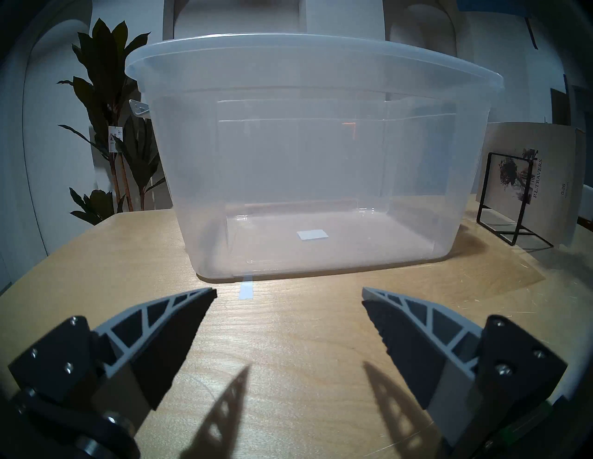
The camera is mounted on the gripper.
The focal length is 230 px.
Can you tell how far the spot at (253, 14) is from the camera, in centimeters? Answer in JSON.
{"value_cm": 117}

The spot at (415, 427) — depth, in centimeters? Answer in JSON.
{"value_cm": 11}

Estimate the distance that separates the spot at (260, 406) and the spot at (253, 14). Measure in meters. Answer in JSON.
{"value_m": 1.77}

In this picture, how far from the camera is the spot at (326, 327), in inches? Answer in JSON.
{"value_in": 7}

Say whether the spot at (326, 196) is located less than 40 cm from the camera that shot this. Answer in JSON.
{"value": true}

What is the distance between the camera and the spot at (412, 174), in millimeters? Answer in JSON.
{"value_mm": 226}

